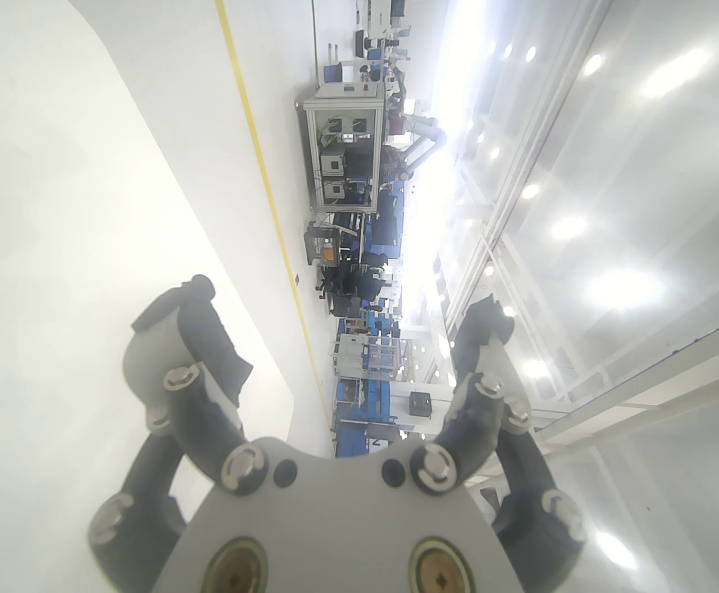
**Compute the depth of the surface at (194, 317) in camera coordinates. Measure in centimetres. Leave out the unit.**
9.7

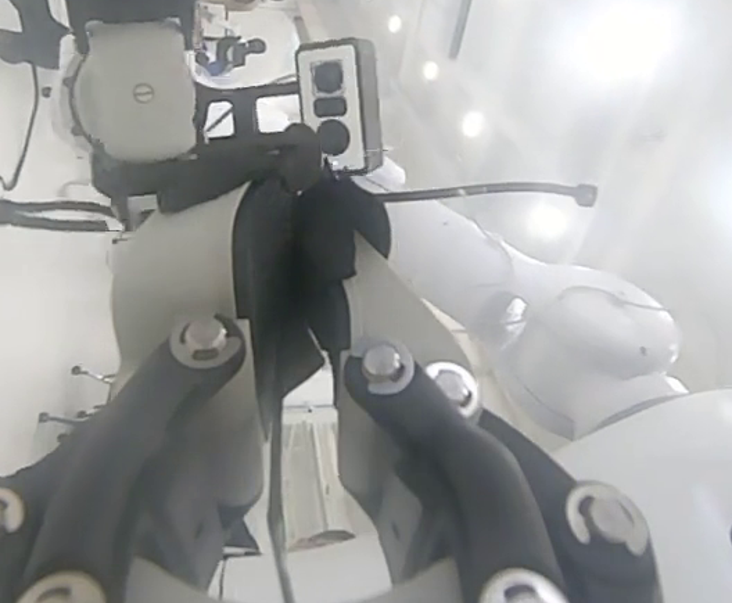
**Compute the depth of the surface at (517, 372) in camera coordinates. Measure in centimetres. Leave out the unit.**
57.0

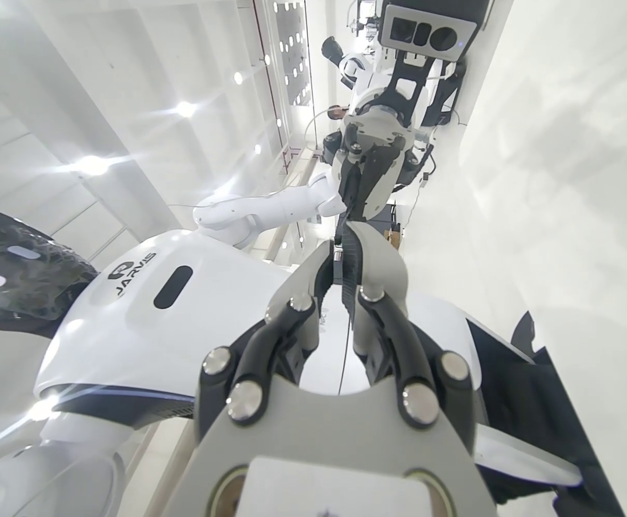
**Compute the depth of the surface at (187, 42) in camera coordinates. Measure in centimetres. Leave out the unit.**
404.5

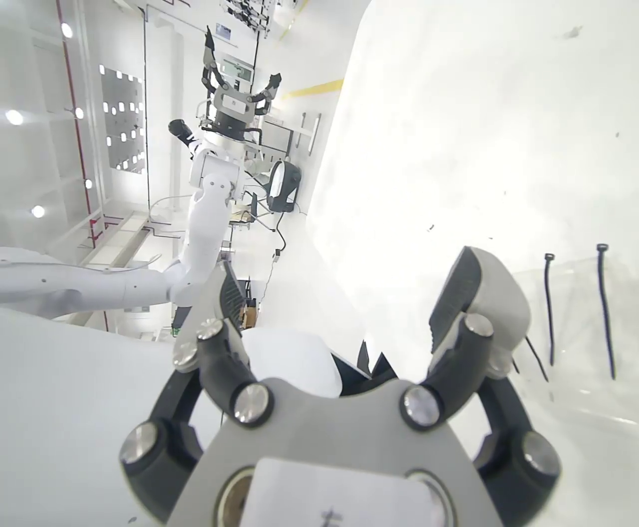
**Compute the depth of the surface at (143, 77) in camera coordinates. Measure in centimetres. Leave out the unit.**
493.0

